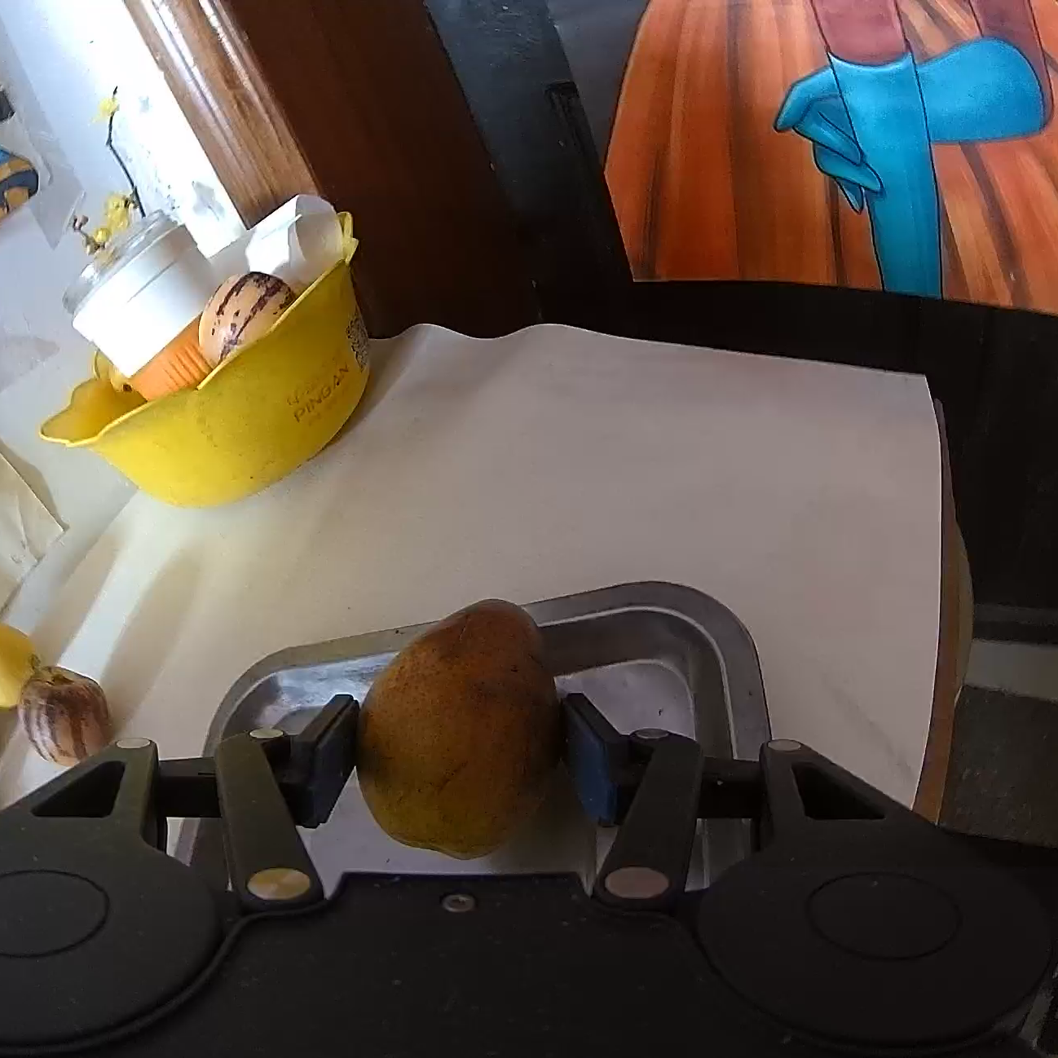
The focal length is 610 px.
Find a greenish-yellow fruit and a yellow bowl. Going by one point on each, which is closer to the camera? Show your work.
Greenish-yellow fruit: pixel (459, 738), depth ≈ 11.6 cm
Yellow bowl: pixel (200, 447), depth ≈ 27.9 cm
Compare the depths: 11.6 < 27.9
Closer: greenish-yellow fruit
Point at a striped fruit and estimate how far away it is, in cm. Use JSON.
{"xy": [60, 707], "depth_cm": 22.8}
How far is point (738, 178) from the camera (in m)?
0.392
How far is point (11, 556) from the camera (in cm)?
32.9
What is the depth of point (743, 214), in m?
0.418
